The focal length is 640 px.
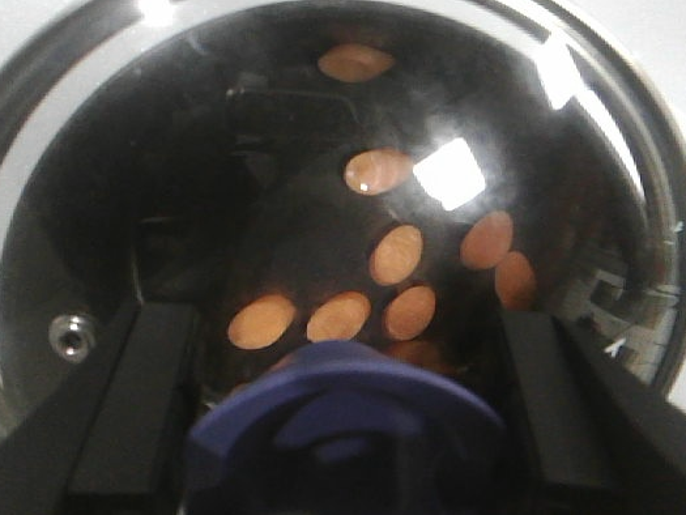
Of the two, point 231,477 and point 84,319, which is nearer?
point 231,477

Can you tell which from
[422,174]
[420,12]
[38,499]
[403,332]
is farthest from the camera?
[403,332]

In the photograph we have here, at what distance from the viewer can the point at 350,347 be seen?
91mm

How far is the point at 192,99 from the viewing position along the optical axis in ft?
0.49

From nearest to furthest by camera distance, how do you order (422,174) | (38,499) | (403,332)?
(38,499) < (422,174) < (403,332)

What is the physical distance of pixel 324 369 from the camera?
0.257 feet

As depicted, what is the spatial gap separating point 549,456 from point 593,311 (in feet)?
0.37

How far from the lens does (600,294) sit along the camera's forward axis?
0.18 metres

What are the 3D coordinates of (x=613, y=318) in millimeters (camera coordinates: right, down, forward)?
(75, 17, 182)

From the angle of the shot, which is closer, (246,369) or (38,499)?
(38,499)

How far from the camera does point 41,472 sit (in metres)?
0.07

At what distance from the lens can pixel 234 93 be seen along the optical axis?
0.498 feet

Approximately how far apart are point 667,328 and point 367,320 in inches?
3.63

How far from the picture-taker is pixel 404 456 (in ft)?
0.26

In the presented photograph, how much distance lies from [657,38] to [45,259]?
228mm

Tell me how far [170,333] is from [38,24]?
0.19 meters

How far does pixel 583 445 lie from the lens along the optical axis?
0.08m

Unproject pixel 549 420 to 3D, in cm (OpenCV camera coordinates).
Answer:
(2.7, 2.1, 8.5)

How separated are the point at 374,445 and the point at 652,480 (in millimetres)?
31

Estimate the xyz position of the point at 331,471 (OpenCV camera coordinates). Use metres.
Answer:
(-0.001, 0.026, 0.081)

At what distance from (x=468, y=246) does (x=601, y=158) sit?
0.143 feet

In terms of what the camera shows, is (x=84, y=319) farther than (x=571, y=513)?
Yes

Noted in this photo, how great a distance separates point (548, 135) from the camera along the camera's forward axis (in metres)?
0.16
